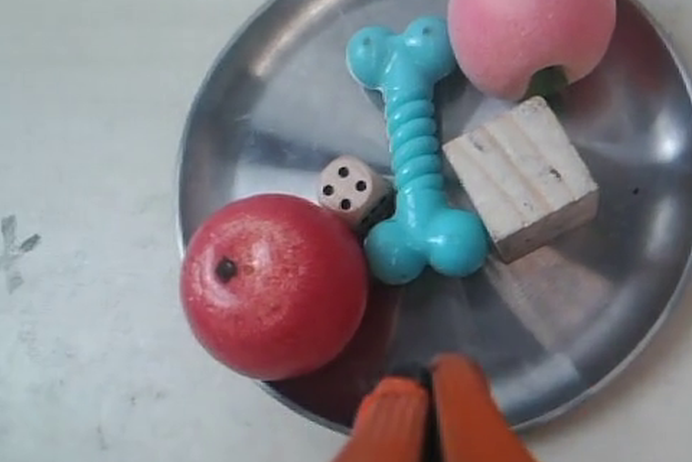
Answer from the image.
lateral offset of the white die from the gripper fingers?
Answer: 3.6 centimeters to the left.
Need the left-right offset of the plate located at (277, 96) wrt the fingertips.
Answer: 8.2 centimeters to the left.
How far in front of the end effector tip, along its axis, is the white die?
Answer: 21.6 centimeters.
